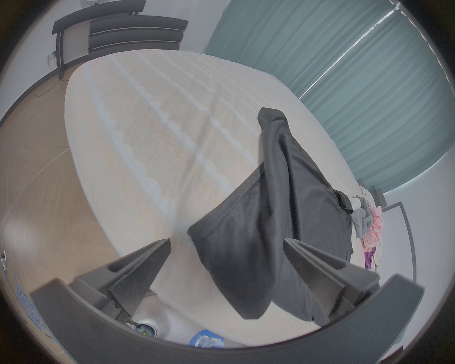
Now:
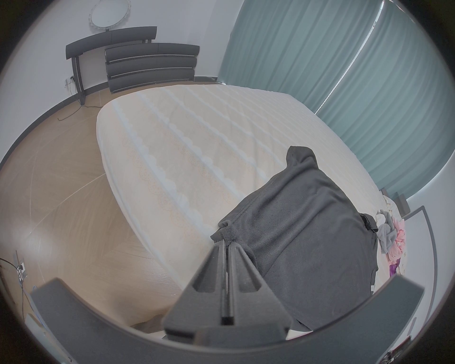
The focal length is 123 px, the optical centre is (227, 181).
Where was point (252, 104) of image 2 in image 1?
[226, 71]
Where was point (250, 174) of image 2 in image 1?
[201, 121]
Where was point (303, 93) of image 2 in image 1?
[288, 77]
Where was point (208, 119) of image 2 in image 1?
[170, 75]
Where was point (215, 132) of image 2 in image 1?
[173, 84]
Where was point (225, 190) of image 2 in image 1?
[166, 131]
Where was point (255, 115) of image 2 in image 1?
[225, 79]
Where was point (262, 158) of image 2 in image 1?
[220, 110]
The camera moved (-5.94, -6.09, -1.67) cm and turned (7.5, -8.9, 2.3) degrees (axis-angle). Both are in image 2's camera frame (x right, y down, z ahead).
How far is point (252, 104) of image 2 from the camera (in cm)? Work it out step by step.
Match in image 1: (226, 71)
Lens distortion: too large to triangulate
Depth ≈ 43.9 cm
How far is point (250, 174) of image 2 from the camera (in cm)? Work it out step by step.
Match in image 1: (201, 121)
Lens distortion: too large to triangulate
Depth ≈ 22.5 cm
